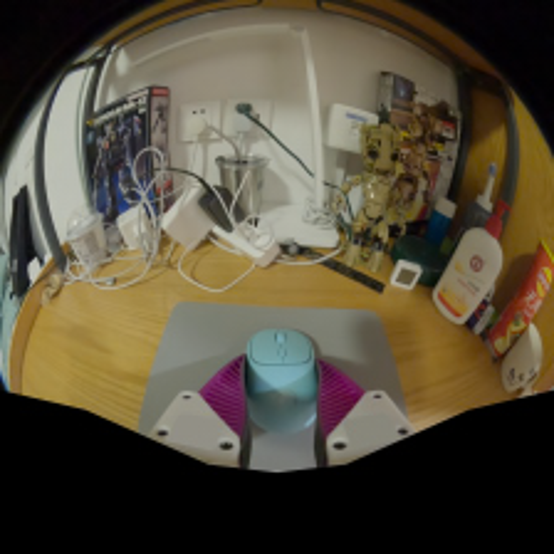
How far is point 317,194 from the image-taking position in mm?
344

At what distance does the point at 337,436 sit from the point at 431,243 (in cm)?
43.5

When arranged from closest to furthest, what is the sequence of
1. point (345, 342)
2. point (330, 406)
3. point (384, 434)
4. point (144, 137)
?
point (384, 434) < point (330, 406) < point (345, 342) < point (144, 137)

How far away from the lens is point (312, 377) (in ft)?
0.44

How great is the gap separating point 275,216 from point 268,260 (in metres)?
0.13

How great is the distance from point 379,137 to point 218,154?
0.30m

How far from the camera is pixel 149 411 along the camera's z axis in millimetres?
147

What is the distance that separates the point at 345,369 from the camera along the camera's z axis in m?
0.20

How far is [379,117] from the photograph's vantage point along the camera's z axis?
28.2 cm

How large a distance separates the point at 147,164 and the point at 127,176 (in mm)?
54

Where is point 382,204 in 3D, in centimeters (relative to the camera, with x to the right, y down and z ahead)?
(16.8, -11.6, 30.6)

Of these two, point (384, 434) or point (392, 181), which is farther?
point (392, 181)

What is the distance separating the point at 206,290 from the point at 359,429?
9.79 inches

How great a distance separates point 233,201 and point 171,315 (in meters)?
0.17

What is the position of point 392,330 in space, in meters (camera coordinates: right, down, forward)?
(0.146, 0.069, 0.243)

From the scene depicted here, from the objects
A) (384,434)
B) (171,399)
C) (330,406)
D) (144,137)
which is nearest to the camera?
(384,434)

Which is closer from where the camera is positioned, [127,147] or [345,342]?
[345,342]

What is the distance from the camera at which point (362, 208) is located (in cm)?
31.8

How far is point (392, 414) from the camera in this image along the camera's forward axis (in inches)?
2.89

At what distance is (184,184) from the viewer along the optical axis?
16.01 inches

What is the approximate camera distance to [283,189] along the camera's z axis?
424 mm

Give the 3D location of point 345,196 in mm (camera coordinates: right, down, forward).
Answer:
(112, -132, 331)

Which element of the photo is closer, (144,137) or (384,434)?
(384,434)
